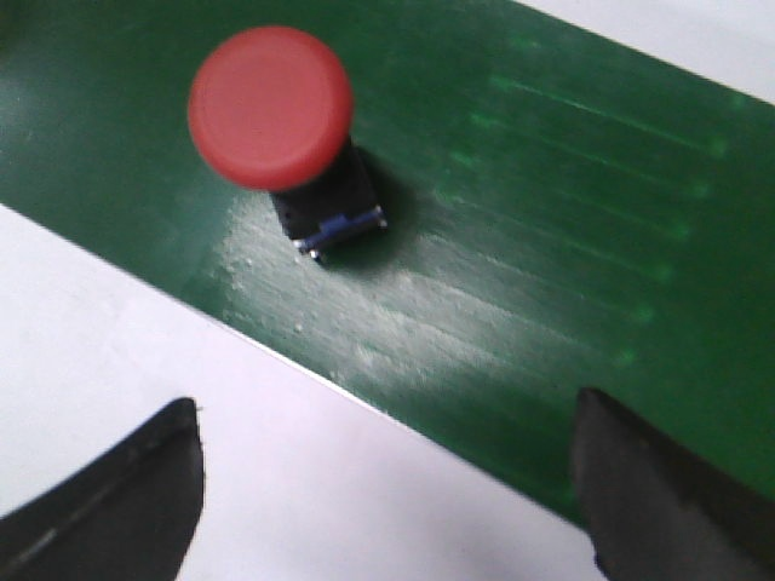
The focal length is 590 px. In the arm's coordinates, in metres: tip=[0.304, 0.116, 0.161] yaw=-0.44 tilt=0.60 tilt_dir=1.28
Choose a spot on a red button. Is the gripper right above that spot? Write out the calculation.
Red button: at (270, 103)
Going straight down, the gripper lands at: (422, 430)
Error right in the picture ≈ -0.027 m
Error up in the picture ≈ 0.074 m
Picture right, in the arm's axes = (cos(yaw), sin(yaw)) = (cos(-0.44), sin(-0.44)) = (0.905, -0.426)
Picture up, in the arm's axes = (-sin(yaw), cos(yaw)) = (0.426, 0.905)
Move = error right × picture right + error up × picture up = -0.027 × (0.905, -0.426) + 0.074 × (0.426, 0.905) = (0.007, 0.078) m
New position = tip + move = (0.304, 0.116) + (0.007, 0.078) = (0.311, 0.194) m
Length of the move = √(0.007² + 0.078²) = 0.078 m
Lined up (within 0.02 m)? 0.078 ≥ 0.02, so no
